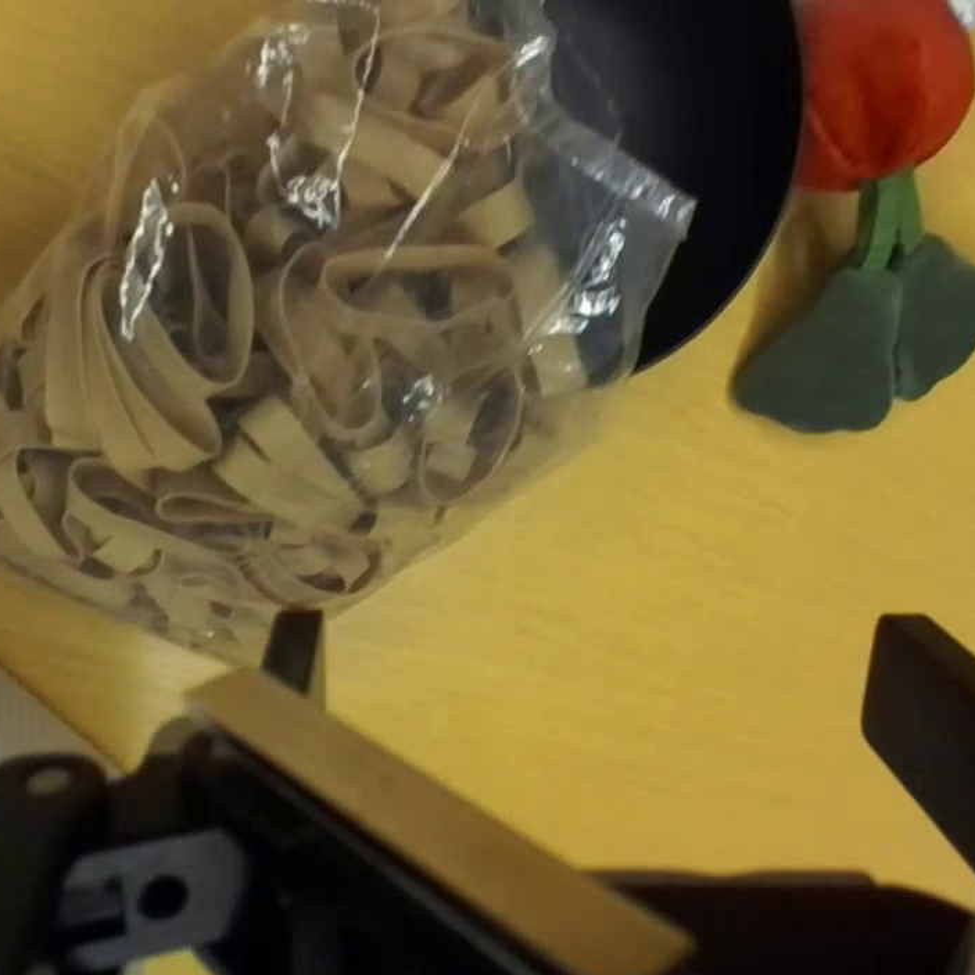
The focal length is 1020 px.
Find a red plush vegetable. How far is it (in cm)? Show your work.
Location: (886, 46)
Edges: (807, 95), (974, 95)
Size in the image = 974 − 807 = 167 px
Real size ≈ 5.7 cm
Depth = focal length × real size ÷ size in the image = 1020 × 5.7 ÷ 167 = 34.8 cm
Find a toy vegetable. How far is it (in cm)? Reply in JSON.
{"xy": [893, 328], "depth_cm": 43.4}
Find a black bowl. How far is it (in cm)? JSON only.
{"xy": [696, 64], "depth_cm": 38.1}
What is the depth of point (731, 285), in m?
0.380
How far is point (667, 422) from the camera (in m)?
0.458
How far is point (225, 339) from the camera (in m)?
0.282
